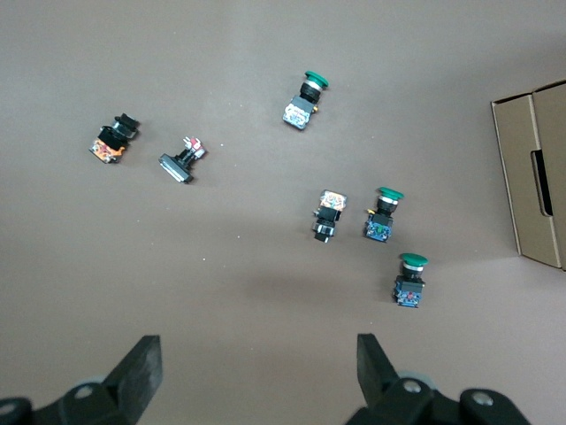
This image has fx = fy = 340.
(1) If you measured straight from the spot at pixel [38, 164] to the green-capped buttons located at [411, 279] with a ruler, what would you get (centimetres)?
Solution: 60.9 centimetres
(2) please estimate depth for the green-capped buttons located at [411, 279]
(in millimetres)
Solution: 519 millimetres
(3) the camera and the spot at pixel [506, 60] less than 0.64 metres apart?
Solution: yep
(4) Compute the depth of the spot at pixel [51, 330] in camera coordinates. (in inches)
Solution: 22.6 inches
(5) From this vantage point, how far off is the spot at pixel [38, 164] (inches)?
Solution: 21.1 inches
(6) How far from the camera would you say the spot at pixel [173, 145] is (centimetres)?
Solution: 52.5 centimetres
